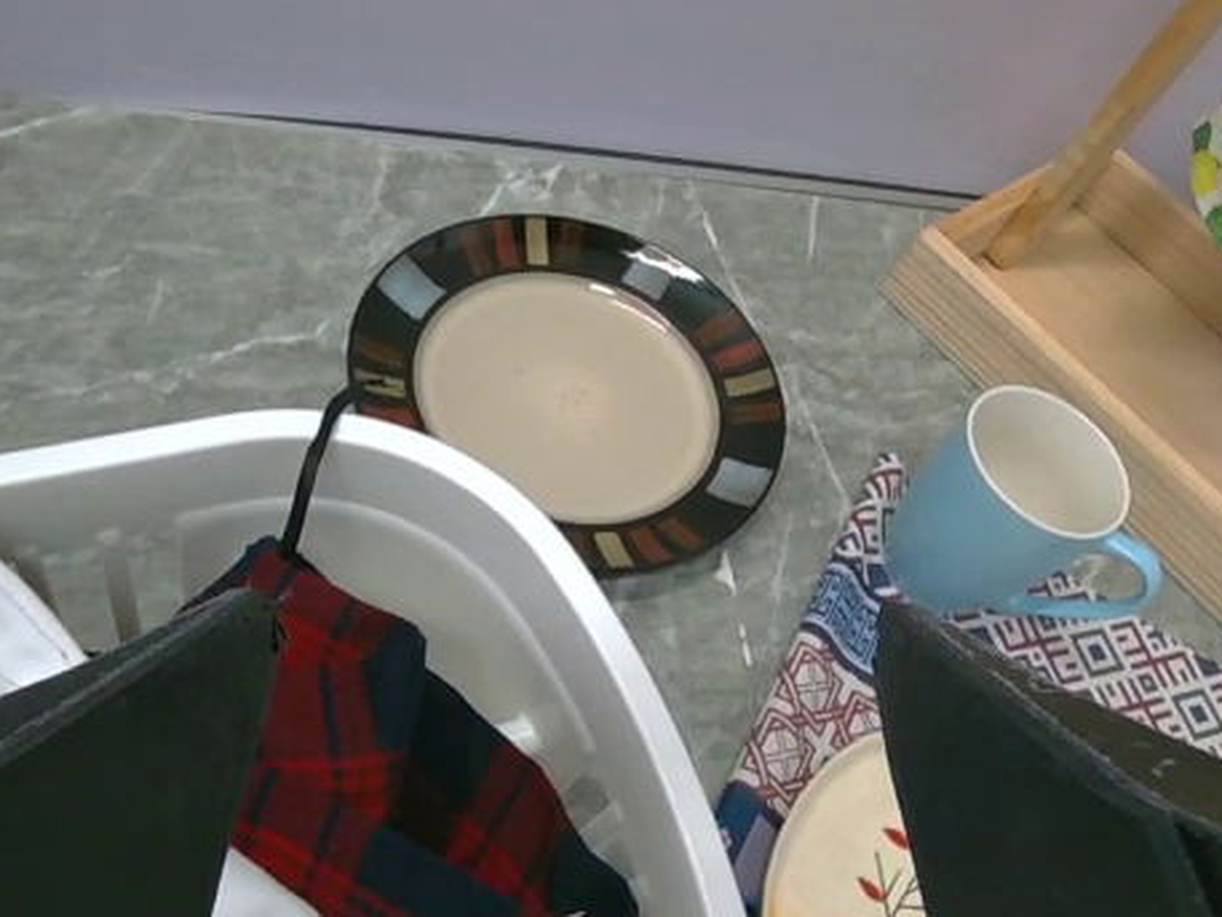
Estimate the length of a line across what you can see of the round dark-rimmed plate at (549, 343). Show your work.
True size: about 22.3 cm
Opposite edges: (399, 255), (760, 499)
Apparent size = sqrt((760 - 399)^2 + (499 - 255)^2) = 436 px
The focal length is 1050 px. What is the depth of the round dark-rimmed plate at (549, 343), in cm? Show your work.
Distance = focal length * true size / apparent size = 1050 * 22.3 / 436 = 53.7 cm
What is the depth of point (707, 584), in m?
0.514
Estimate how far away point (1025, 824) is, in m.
0.094
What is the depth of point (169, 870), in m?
0.114
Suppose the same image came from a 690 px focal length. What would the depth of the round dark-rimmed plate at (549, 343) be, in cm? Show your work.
Distance = focal length * true size / apparent size = 690 * 22.3 / 436 = 35.3 cm
